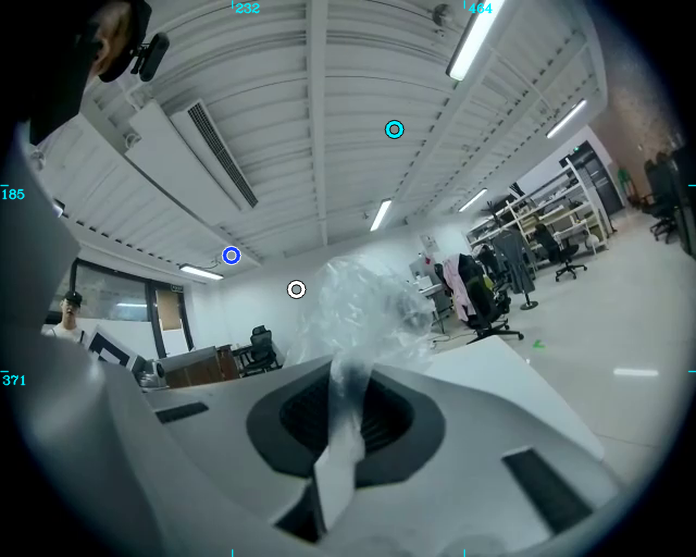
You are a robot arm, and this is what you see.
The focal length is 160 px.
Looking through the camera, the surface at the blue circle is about 3.19 m away.
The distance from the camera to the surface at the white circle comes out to 4.04 m.
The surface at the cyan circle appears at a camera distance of 1.63 m.
